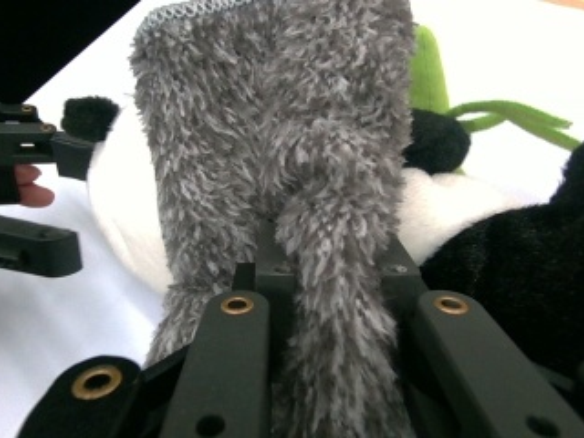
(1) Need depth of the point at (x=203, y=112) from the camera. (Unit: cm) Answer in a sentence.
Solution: In camera coordinates, the point at (x=203, y=112) has a depth of 10.2 cm.
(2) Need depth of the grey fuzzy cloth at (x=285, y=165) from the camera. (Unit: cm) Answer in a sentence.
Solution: In camera coordinates, the grey fuzzy cloth at (x=285, y=165) has a depth of 8.9 cm.
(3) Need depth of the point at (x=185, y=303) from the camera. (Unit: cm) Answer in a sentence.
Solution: In camera coordinates, the point at (x=185, y=303) has a depth of 9.8 cm.
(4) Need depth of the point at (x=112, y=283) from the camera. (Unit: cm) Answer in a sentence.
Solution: In camera coordinates, the point at (x=112, y=283) has a depth of 28.0 cm.
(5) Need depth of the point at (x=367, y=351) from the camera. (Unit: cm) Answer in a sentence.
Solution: In camera coordinates, the point at (x=367, y=351) has a depth of 7.1 cm.
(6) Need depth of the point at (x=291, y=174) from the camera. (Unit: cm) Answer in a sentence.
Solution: In camera coordinates, the point at (x=291, y=174) has a depth of 8.9 cm.
